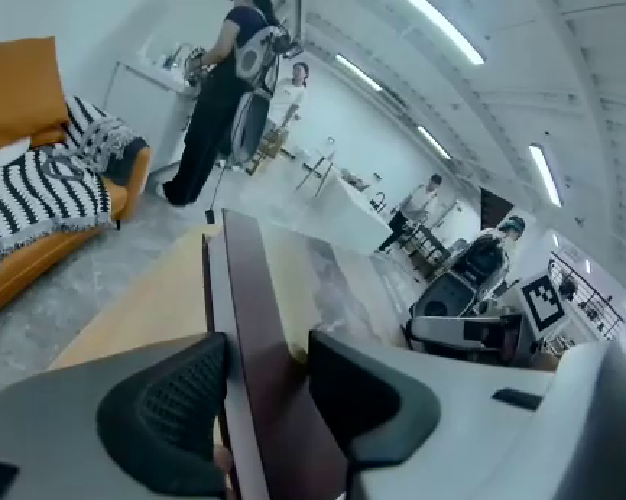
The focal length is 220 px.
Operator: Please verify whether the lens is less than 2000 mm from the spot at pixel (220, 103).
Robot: Yep.
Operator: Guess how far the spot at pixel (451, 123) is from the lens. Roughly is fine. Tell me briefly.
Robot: 4285 mm or so.
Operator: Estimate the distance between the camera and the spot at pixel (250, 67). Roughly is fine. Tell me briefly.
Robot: The camera is 927 mm from the spot at pixel (250, 67).
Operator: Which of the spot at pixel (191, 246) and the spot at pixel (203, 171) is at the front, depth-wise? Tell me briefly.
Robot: The spot at pixel (191, 246) is closer.
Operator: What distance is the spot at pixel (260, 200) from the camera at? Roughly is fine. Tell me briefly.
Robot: Roughly 2599 mm from the viewpoint.
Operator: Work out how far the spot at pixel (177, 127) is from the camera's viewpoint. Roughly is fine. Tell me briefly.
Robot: It's about 1189 mm away.
